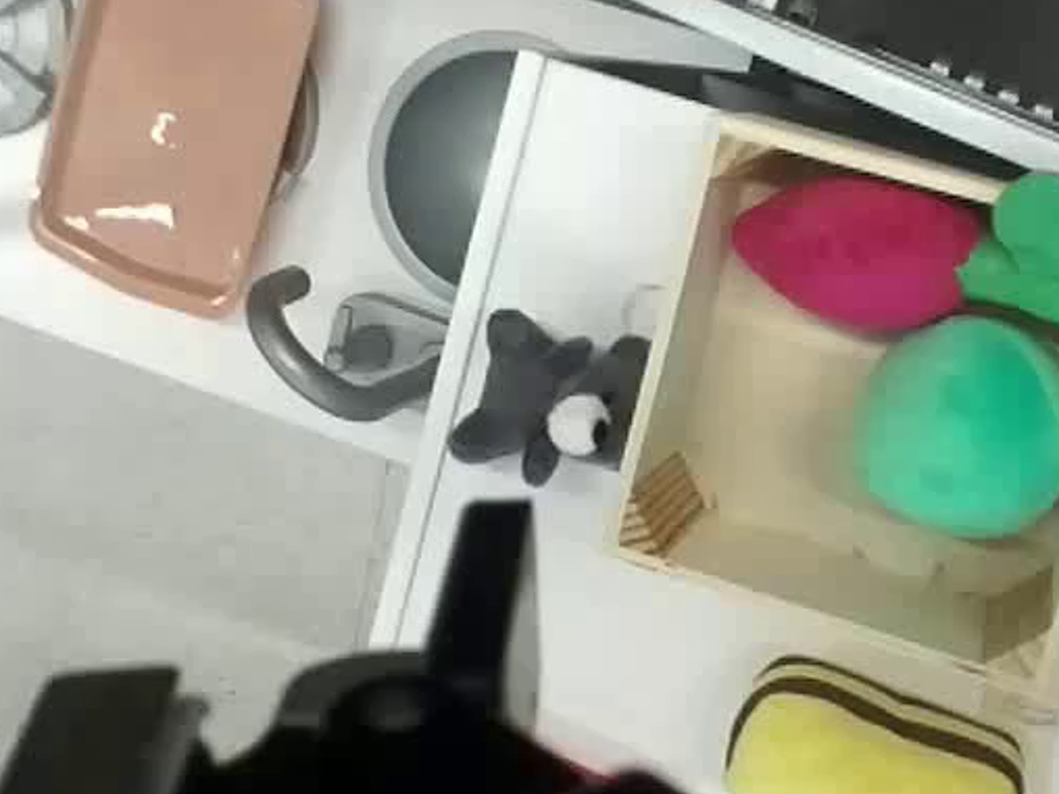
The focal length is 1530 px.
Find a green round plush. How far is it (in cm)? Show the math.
Location: (968, 430)
Opposite edges: (938, 531), (1008, 323)
Size in pixels = √((1008 - 938)² + (531 - 323)²) = 219 px
Physical size ≈ 6.1 cm
Distance = focal length × physical size / size in pixels = 1530 × 6.1 / 219 = 42.6 cm
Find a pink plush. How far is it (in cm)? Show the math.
Location: (857, 242)
Opposite edges: (831, 319), (872, 179)
Size in pixels = √((872 - 831)² + (319 - 179)²) = 146 px
Physical size ≈ 4.1 cm
Distance = focal length × physical size / size in pixels = 1530 × 4.1 / 146 = 43.0 cm
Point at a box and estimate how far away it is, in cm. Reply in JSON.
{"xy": [755, 513], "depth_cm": 49.8}
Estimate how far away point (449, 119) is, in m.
0.91
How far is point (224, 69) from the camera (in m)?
0.92
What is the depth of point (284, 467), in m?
1.51
